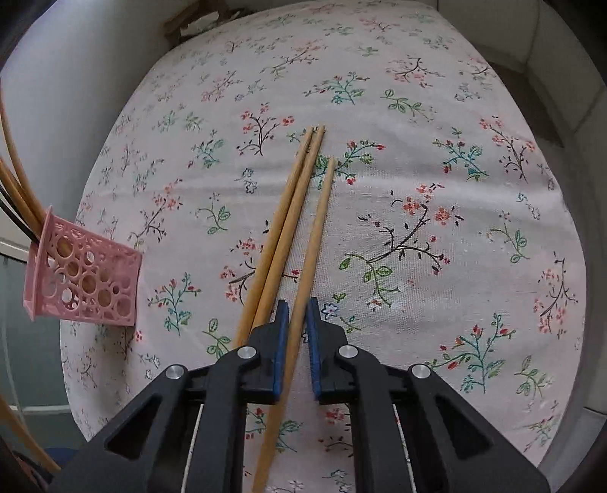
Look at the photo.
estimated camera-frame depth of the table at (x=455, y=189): 117 mm
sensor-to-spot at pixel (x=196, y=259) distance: 155 mm
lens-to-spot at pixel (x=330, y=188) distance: 140 mm
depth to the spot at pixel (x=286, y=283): 133 mm
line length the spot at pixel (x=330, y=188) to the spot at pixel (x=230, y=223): 70 mm
